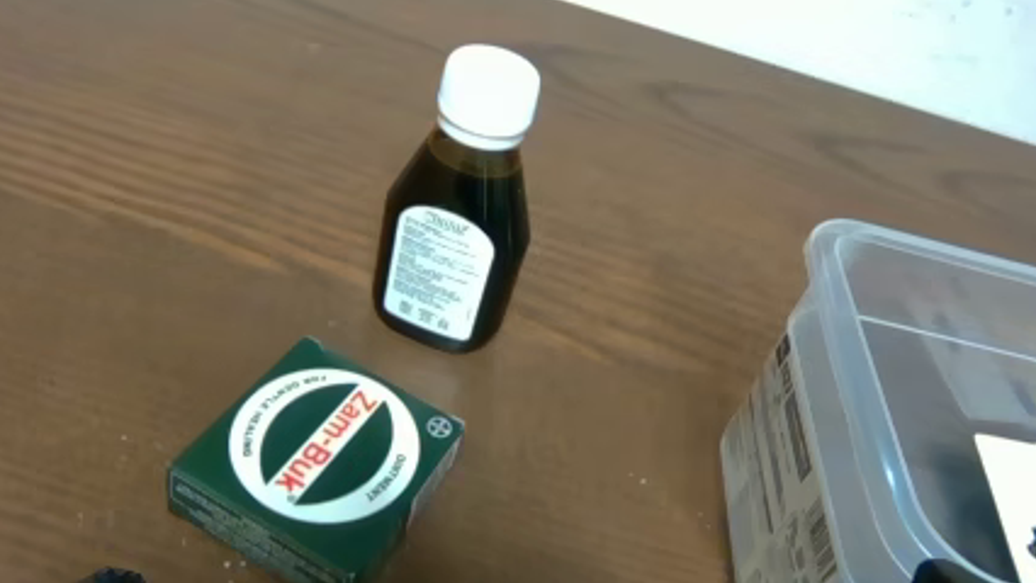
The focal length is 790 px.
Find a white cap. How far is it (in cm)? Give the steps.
Position in the image: (490, 86)
Opposite edges: (441, 88), (534, 107)
Apparent size = sqrt((534 - 441)**2 + (107 - 88)**2) = 95 px
Physical size ~ 2.9 cm
Depth = focal length * physical size / apparent size = 790 * 2.9 / 95 = 24.1 cm
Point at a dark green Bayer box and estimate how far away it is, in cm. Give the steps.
Position in the image: (305, 479)
Opposite edges: (250, 560), (370, 374)
Apparent size = sqrt((370 - 250)**2 + (560 - 374)**2) = 221 px
Physical size ~ 6.6 cm
Depth = focal length * physical size / apparent size = 790 * 6.6 / 221 = 23.6 cm
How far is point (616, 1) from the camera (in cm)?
57.0
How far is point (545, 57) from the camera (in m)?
0.504
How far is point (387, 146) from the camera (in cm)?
39.5
